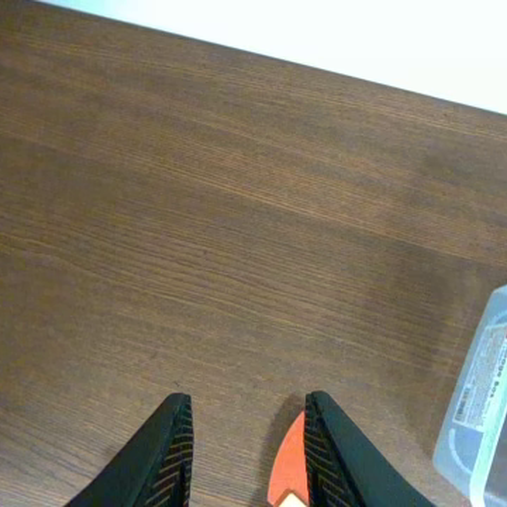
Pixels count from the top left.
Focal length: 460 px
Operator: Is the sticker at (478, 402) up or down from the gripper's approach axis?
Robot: Down
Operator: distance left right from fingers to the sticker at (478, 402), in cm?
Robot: Right by 16.2 centimetres
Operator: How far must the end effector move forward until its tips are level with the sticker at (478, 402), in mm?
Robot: 176 millimetres
